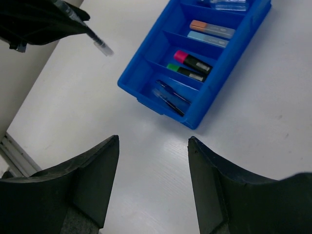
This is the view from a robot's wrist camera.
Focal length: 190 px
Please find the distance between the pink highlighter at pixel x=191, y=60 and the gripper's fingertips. I estimate 34.3cm.
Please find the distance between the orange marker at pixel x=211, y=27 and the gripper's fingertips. I estimate 40.3cm.
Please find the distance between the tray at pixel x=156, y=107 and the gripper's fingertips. I estimate 23.5cm.
